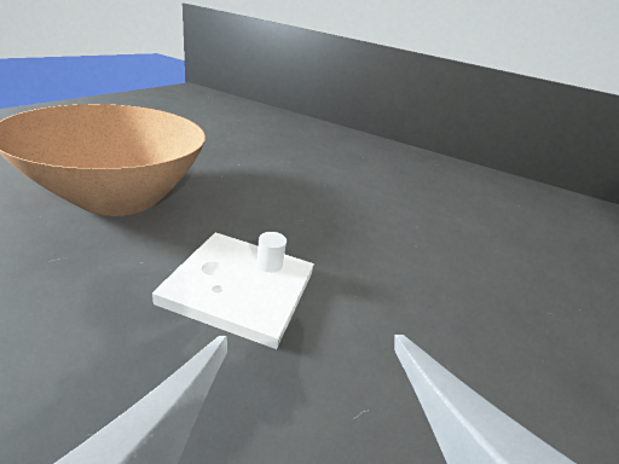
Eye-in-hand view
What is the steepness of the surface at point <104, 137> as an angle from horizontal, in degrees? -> 56 deg
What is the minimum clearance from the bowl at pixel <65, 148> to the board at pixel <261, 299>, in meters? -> 0.061 metres
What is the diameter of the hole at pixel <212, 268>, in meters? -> 0.017 metres
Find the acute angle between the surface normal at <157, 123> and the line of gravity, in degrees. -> 64 deg
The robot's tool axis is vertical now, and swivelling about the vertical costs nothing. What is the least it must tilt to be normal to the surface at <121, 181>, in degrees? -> 63 deg
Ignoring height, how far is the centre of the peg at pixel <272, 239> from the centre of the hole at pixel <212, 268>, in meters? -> 0.046 metres
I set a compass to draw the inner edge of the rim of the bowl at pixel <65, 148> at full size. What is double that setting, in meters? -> 0.165 metres
